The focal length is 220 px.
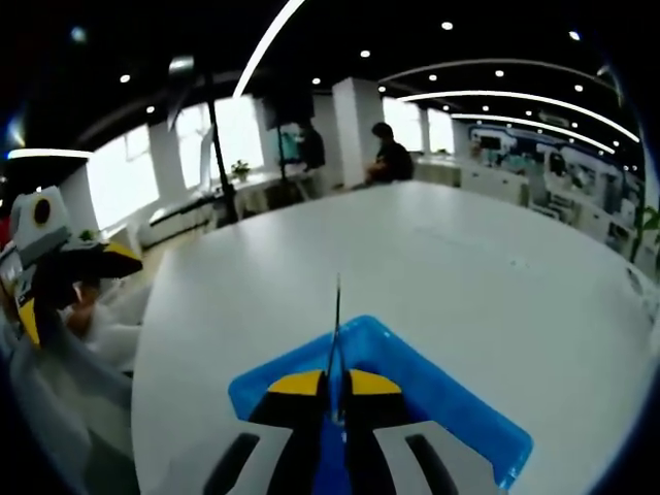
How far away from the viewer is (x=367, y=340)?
0.565 ft

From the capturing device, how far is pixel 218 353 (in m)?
0.212

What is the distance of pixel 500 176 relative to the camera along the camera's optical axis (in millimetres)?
1711

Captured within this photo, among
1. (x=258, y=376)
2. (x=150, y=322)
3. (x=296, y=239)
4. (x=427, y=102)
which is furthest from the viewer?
(x=427, y=102)

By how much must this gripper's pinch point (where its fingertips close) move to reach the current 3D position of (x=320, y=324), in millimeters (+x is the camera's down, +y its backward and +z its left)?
(8, -120, 18)

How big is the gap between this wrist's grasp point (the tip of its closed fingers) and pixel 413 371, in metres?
0.056

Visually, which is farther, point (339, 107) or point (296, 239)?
point (339, 107)

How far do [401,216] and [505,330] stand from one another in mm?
422

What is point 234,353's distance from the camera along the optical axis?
212 millimetres

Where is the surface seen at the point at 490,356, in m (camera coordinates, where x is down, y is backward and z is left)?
(0.094, -0.166, -0.162)

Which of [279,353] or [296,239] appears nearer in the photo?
[279,353]

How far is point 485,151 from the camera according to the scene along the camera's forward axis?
3.647m

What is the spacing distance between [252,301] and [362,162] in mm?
3764

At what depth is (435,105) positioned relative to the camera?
4.374 m

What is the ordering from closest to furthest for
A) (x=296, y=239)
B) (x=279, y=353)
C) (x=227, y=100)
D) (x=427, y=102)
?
(x=279, y=353), (x=296, y=239), (x=227, y=100), (x=427, y=102)

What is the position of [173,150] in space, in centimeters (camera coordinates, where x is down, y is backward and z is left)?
(-201.5, -269.4, 279.9)

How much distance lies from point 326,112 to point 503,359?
4.773 metres

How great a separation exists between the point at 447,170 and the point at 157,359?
3.214 meters

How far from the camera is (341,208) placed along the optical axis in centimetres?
67.0

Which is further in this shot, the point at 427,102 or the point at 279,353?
the point at 427,102

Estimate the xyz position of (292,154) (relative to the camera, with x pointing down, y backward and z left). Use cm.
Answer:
(-93.7, -166.8, 34.2)

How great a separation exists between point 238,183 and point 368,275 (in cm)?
254.7

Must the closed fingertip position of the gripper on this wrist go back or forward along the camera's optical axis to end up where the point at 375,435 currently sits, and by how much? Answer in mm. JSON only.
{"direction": "back", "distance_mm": 77}

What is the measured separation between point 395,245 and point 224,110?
424.3 centimetres

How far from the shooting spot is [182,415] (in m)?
0.136

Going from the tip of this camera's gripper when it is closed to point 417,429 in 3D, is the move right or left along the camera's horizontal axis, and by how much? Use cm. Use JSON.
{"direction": "right", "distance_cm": 2.2}

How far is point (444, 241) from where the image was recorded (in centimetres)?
39.8
